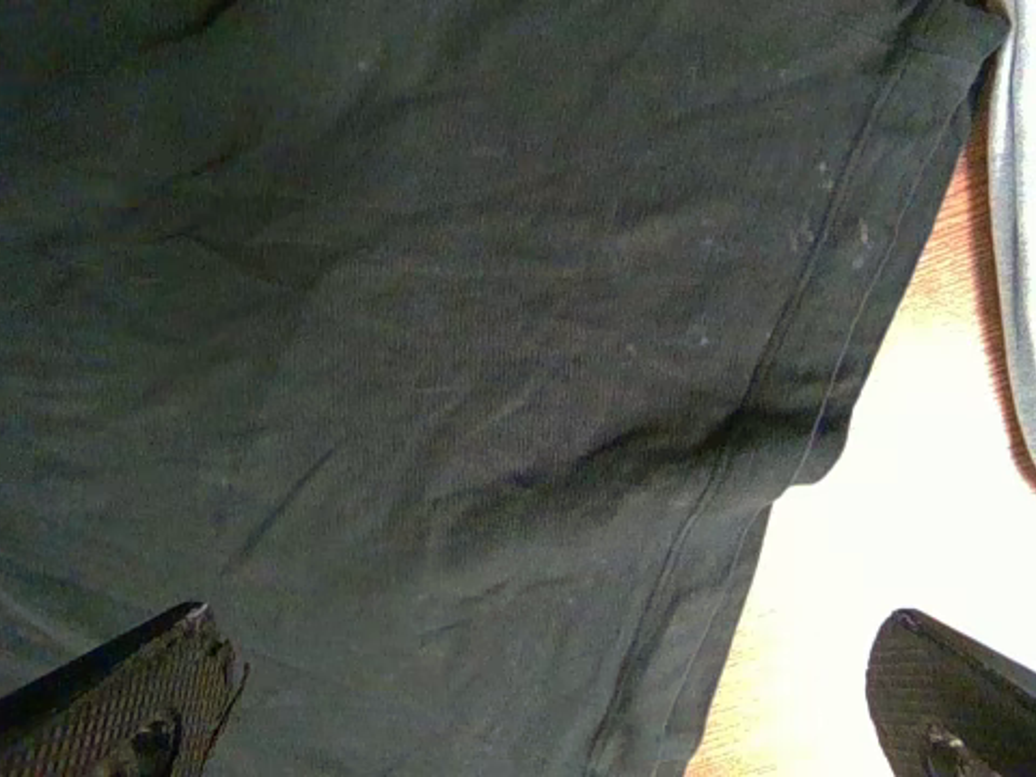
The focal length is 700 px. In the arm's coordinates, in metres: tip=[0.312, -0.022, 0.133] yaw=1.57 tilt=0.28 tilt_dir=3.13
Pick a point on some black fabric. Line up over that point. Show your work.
Black fabric: pixel (383, 292)
Going straight down, the gripper lands at: (547, 428)
Gap right in the image ≈ -0.054 m
Gap up in the image ≈ 0.046 m
Image right, in the arm's axes = (cos(yaw), sin(yaw)) = (cos(1.57), sin(1.57)) = (0.001, 1.000)
Image up, in the arm's axes = (-sin(yaw), cos(yaw)) = (-1.000, 0.001)
Move = gap right * image right + gap up * image up = -0.054 * (0.001, 1.000) + 0.046 * (-1.000, 0.001) = (-0.046, -0.054) m
New position = tip + move = (0.312, -0.022) + (-0.046, -0.054) = (0.266, -0.076) m
Length of the move = sqrt((-0.046)^2 + (-0.054)^2) = 0.071 m
Lined up already (within 0.02 m)? 0.071 >= 0.02, so no
